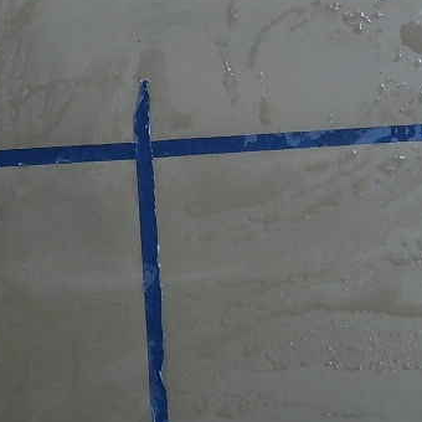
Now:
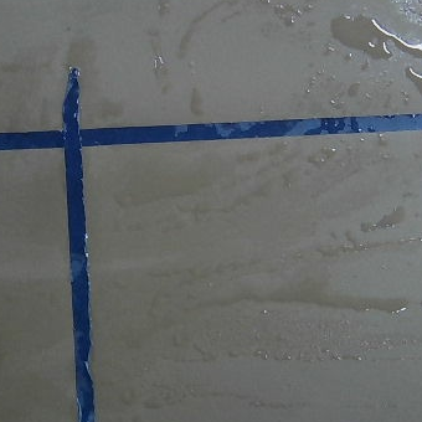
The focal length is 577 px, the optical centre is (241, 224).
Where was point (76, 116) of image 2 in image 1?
[147, 127]
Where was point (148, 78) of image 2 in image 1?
[217, 89]
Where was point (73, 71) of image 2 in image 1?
[144, 83]
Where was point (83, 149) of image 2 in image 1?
[154, 160]
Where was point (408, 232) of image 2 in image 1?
out of view
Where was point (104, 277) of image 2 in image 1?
[176, 287]
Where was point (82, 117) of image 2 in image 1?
[153, 128]
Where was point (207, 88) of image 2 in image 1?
[276, 98]
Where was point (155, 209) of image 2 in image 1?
[226, 219]
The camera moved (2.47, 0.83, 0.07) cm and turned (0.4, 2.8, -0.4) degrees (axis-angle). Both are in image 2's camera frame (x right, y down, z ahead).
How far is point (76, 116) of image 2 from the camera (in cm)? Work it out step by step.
In image 1: (147, 127)
Lens distortion: small
Without the rotation = (147, 127) rotated by (-0.4, -2.8, 0.4) degrees = (119, 130)
Disparity in x = 119 - 76 = 43 px
Pixels from centre = 119 - 241 = -122 px
Depth = (focal length * move right - pixels from centre * move ahead) / disparity = (577 * 2.47 - (-122) * 0.07) / 43 = (1425.19 - (-8.54)) / 43 = 1433.73 / 43 = 33.3 cm
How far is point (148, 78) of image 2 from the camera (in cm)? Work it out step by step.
In image 1: (217, 89)
Lens distortion: small
Without the rotation = (217, 89) rotated by (-0.4, -2.8, 0.4) degrees = (190, 93)
Disparity in x = 190 - 148 = 42 px
Pixels from centre = 190 - 241 = -51 px
Depth = (focal length * move right - pixels from centre * move ahead) / disparity = (577 * 2.47 - (-51) * 0.07) / 42 = (1425.19 - (-3.57)) / 42 = 1428.76 / 42 = 34.0 cm
